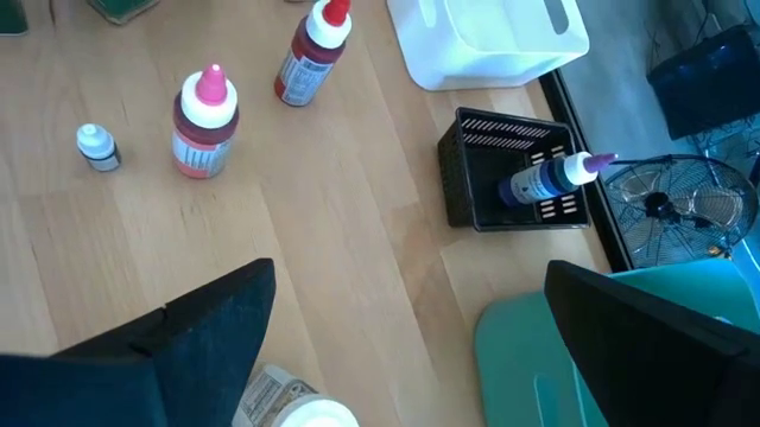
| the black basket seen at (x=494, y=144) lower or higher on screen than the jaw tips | higher |
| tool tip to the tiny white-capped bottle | 21.7cm |
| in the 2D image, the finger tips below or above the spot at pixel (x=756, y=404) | above |
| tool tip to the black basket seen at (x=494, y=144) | 33.5cm |
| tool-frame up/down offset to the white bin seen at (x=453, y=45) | 7.3cm up |
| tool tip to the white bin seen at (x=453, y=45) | 28.1cm |
